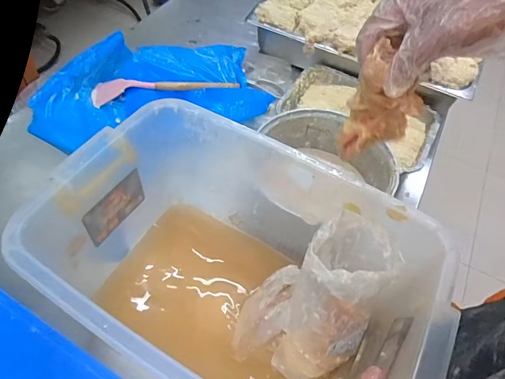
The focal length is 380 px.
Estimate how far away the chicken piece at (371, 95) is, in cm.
38.6
